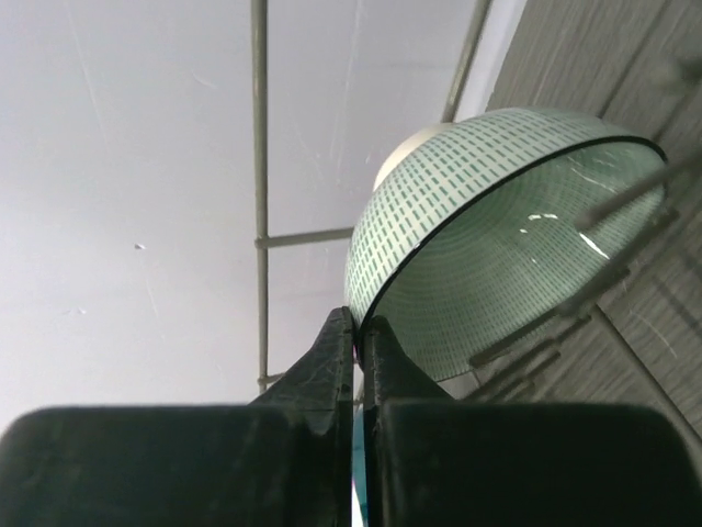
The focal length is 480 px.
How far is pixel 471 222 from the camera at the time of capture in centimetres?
17.2

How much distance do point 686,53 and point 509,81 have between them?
0.374 ft

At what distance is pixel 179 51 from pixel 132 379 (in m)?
0.349

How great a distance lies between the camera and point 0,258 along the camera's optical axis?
0.331 meters

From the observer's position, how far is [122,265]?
366 mm

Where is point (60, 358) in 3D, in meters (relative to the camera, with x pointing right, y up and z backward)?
(-0.258, -0.085, -0.430)

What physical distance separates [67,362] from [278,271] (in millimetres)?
211

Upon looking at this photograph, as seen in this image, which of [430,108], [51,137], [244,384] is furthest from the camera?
[244,384]

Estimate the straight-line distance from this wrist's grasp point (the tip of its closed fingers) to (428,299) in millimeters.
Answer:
38

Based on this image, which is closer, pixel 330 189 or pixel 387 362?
pixel 387 362

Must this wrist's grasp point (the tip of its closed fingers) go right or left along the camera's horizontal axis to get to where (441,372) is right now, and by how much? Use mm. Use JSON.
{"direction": "right", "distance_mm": 30}

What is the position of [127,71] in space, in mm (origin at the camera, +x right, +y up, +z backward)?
(-120, 103, -261)

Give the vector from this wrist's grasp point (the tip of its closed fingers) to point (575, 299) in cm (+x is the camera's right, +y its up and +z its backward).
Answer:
(8.2, 0.6, -2.7)

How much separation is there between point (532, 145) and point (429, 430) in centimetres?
9.4

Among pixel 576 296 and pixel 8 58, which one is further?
pixel 8 58

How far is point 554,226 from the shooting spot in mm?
172

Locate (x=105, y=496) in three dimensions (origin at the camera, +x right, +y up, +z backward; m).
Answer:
(-0.016, -0.015, -0.031)

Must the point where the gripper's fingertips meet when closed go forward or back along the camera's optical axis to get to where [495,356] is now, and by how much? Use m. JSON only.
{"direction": "forward", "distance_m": 0.033}

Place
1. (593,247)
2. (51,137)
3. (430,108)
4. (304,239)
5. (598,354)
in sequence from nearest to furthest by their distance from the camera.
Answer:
(593,247) → (598,354) → (51,137) → (430,108) → (304,239)

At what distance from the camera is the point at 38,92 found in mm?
257

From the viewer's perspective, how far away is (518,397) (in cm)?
30.8

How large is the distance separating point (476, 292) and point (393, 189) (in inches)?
2.83

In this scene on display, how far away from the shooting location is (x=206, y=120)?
0.295 meters

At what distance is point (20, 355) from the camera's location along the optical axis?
411 millimetres

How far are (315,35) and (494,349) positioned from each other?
20.2 cm

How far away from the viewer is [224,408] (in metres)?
0.035

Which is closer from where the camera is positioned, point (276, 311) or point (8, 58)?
point (8, 58)
